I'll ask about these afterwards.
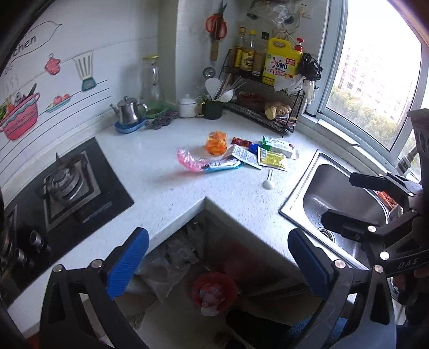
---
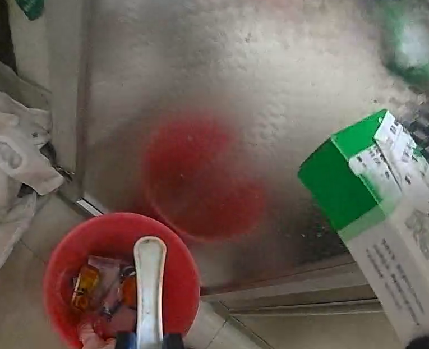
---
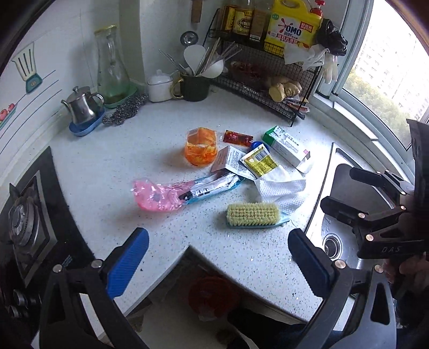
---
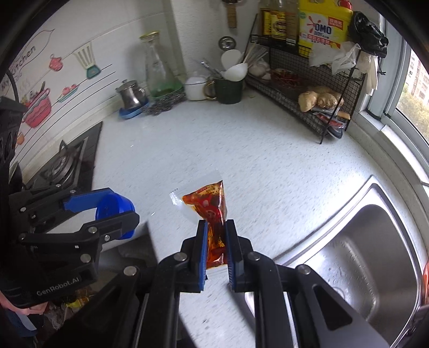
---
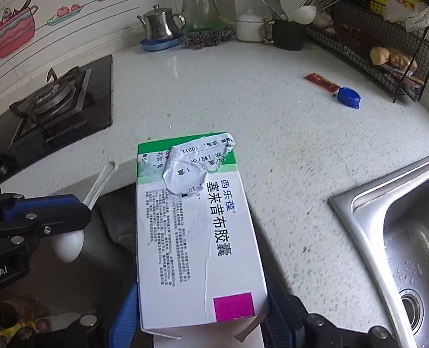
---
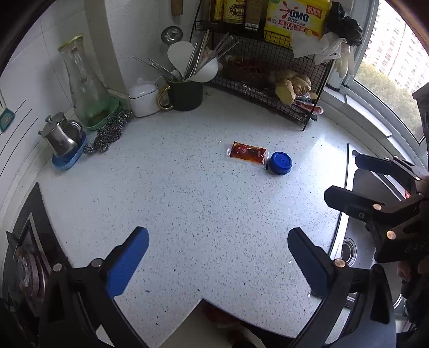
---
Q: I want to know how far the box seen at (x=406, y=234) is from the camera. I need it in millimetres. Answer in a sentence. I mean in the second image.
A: Along the camera's viewing axis, the box seen at (x=406, y=234) is 104 mm out.
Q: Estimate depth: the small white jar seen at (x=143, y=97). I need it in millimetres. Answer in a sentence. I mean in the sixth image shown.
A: The camera is separated from the small white jar seen at (x=143, y=97) by 313 mm.
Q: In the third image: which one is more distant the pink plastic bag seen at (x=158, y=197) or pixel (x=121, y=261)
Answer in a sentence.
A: From the camera's viewpoint, the farther of the pink plastic bag seen at (x=158, y=197) and pixel (x=121, y=261) is the pink plastic bag seen at (x=158, y=197).
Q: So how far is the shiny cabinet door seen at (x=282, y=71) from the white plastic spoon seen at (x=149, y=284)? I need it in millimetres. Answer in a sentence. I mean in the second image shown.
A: The straight-line distance between the shiny cabinet door seen at (x=282, y=71) and the white plastic spoon seen at (x=149, y=284) is 144 mm.
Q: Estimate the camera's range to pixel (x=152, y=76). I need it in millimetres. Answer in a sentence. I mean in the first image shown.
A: From the look of it, pixel (x=152, y=76) is 510 mm from the camera.
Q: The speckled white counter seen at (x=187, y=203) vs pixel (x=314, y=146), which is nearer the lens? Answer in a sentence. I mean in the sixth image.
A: Of pixel (x=314, y=146) and the speckled white counter seen at (x=187, y=203), the one nearer the lens is the speckled white counter seen at (x=187, y=203).
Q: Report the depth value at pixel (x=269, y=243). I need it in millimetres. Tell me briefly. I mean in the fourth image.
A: The distance from the camera to pixel (x=269, y=243) is 233 mm.
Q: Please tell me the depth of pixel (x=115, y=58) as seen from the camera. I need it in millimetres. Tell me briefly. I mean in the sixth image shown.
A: The distance between the lens and pixel (x=115, y=58) is 248 mm.
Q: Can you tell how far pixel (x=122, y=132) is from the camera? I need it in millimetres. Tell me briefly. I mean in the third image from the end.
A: The depth at pixel (x=122, y=132) is 461 mm.
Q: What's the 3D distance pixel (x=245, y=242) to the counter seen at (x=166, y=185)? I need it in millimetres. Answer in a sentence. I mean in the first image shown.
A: The direct distance between pixel (x=245, y=242) and the counter seen at (x=166, y=185) works out to 233 mm.
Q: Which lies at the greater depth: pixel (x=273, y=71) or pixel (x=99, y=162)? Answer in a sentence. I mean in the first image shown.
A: Of pixel (x=273, y=71) and pixel (x=99, y=162), the camera is farther from pixel (x=273, y=71).
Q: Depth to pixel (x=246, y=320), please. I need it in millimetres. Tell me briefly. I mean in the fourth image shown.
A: Measured from the camera, pixel (x=246, y=320) is 168 mm away.
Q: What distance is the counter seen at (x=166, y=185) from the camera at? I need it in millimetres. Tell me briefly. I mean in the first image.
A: The counter seen at (x=166, y=185) sits 390 mm from the camera.
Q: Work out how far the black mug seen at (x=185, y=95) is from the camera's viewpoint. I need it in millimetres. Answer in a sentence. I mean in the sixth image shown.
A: The depth of the black mug seen at (x=185, y=95) is 334 mm.
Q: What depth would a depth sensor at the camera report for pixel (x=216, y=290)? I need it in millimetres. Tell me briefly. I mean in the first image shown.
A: Pixel (x=216, y=290) sits 802 mm from the camera.
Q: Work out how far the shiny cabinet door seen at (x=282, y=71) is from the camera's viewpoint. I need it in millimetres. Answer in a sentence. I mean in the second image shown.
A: Along the camera's viewing axis, the shiny cabinet door seen at (x=282, y=71) is 198 mm out.
